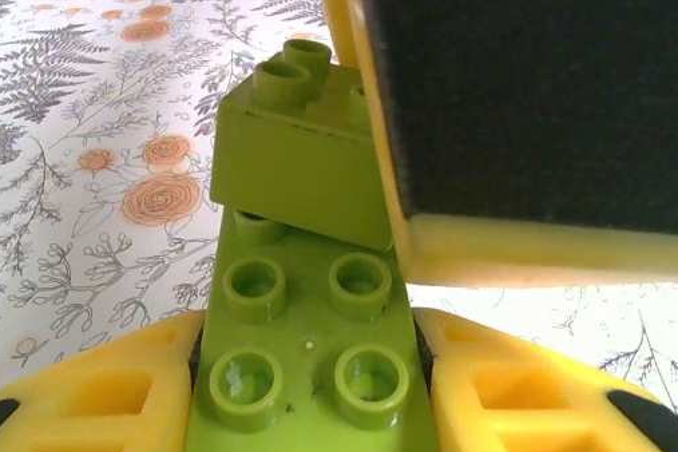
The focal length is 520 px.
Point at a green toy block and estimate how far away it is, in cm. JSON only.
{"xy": [293, 162], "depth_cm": 8.2}
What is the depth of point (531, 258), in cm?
4.6
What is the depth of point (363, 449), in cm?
6.2
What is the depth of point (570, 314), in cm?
19.6
